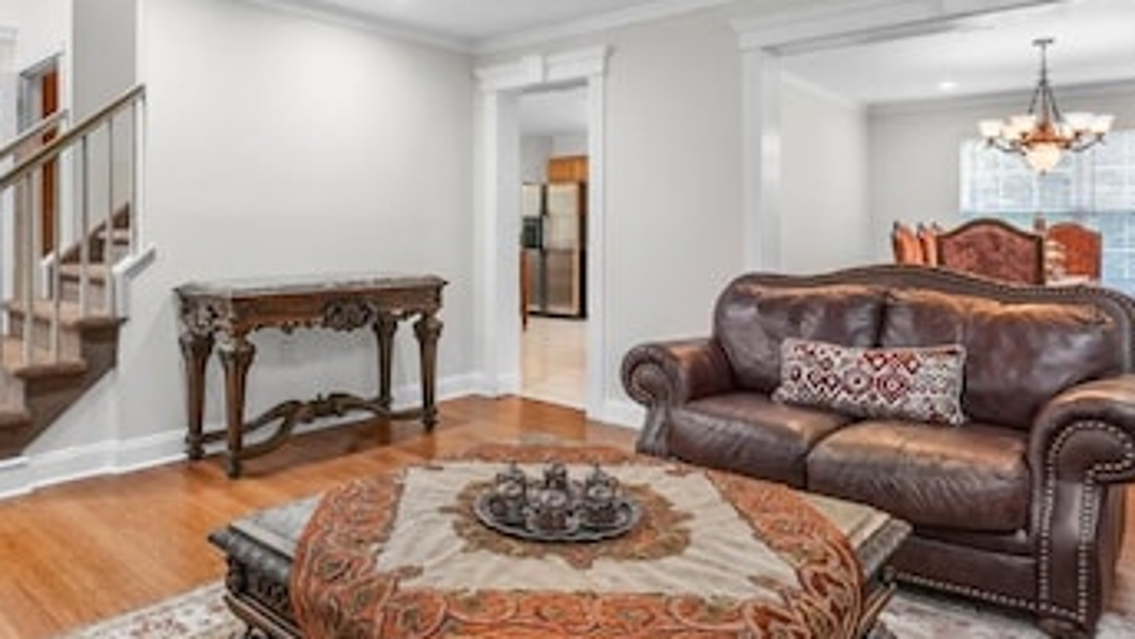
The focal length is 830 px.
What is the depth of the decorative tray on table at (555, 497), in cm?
164.5
